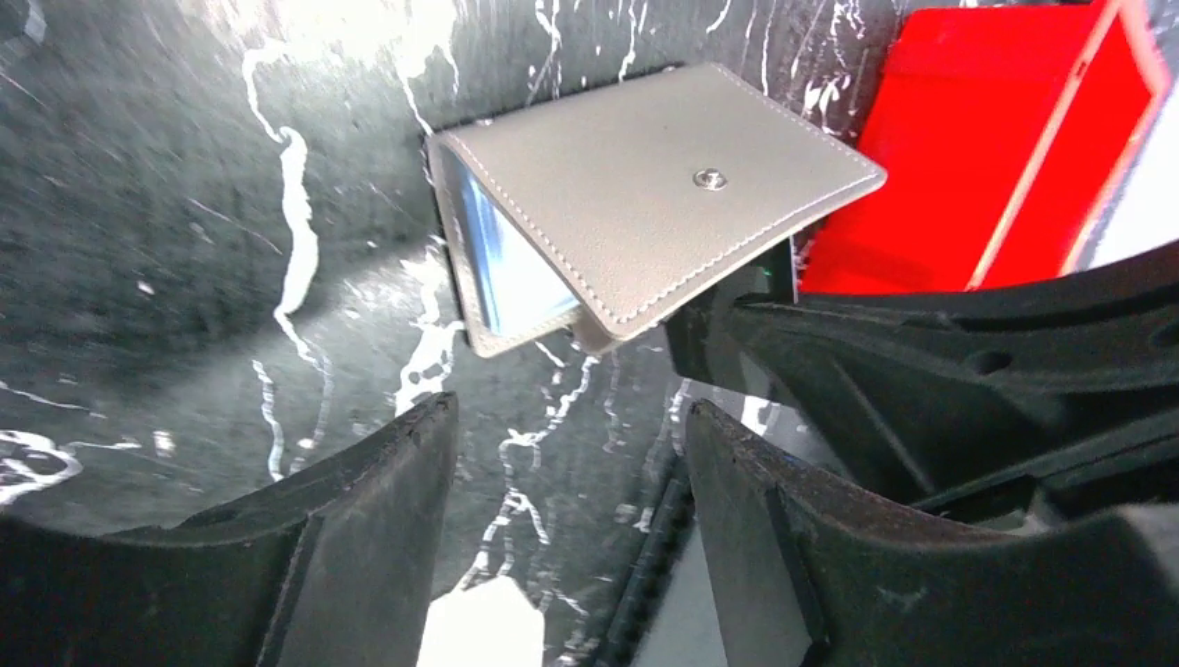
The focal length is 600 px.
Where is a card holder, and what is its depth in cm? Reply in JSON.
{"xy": [644, 179], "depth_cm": 15.8}
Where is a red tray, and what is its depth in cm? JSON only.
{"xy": [1025, 86], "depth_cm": 23.3}
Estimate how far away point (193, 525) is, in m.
0.071
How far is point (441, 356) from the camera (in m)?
0.201
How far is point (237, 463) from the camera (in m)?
0.175
